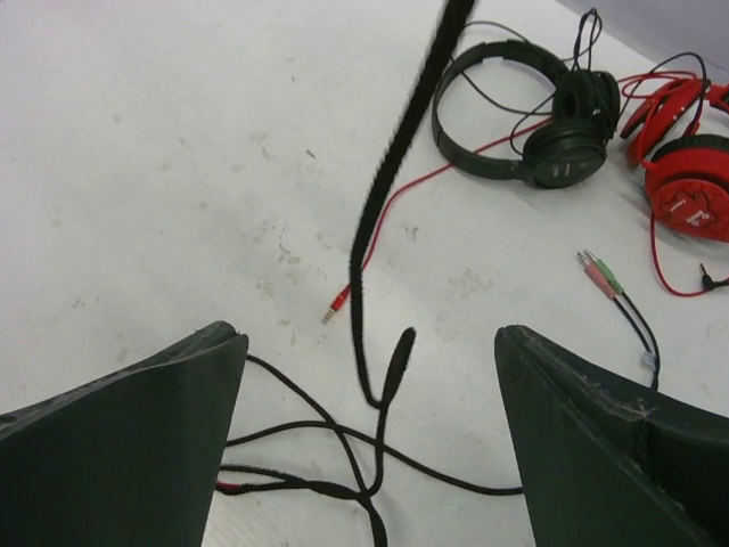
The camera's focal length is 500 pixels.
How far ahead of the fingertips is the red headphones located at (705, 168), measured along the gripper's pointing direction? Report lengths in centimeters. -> About 23.1 cm
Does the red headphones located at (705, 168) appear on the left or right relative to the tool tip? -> Right
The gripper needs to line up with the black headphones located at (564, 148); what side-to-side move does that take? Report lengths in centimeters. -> 15.9 cm to the right
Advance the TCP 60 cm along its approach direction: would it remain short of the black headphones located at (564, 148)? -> No
